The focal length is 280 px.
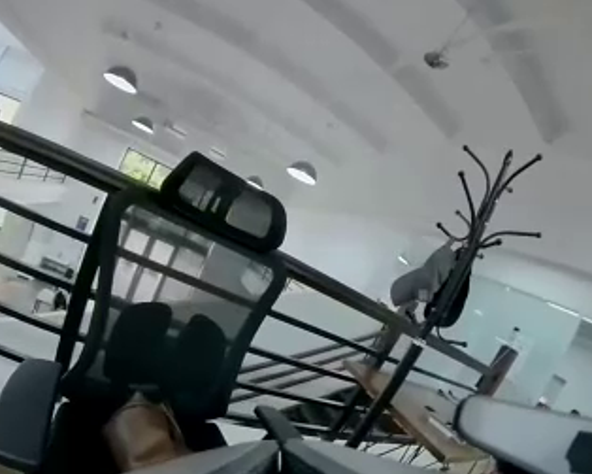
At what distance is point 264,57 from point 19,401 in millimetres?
4577

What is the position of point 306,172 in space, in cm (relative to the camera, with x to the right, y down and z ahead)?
(17.8, -108.6, 485.9)

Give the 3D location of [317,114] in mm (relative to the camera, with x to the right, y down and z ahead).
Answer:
(351, -1949, 4490)

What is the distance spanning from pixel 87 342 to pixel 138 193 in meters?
0.367

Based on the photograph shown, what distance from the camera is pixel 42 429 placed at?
0.781 feet

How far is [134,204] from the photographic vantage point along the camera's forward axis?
61.3 cm

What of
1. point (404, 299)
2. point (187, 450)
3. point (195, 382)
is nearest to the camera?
point (187, 450)

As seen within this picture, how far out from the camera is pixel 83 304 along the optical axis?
0.753 metres

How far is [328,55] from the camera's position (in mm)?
3477

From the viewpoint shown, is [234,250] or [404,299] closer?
[234,250]

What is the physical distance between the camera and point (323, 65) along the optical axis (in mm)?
3644

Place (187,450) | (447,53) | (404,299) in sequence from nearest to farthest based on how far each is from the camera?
(187,450), (404,299), (447,53)

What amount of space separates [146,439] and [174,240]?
464 millimetres

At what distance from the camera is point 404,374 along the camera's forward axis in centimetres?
85.0

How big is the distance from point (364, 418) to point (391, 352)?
0.582 meters

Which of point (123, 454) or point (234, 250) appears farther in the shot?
point (234, 250)

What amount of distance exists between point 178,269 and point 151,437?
1.311ft

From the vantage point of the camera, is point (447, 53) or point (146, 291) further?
point (447, 53)

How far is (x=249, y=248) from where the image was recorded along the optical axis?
78.3 centimetres

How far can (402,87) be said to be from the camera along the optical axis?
340.4 centimetres

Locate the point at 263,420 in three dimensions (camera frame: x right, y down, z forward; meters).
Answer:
(-0.078, 0.453, 0.609)

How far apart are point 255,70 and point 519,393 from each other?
19.586 ft

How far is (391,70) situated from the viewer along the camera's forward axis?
3.263 m
